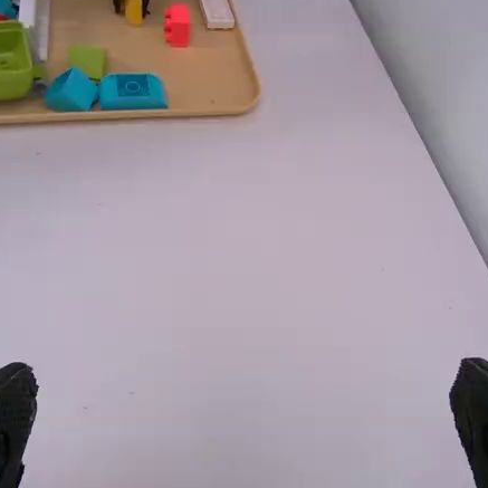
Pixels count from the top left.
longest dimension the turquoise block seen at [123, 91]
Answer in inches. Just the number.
2.3
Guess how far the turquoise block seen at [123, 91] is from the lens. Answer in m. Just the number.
0.412
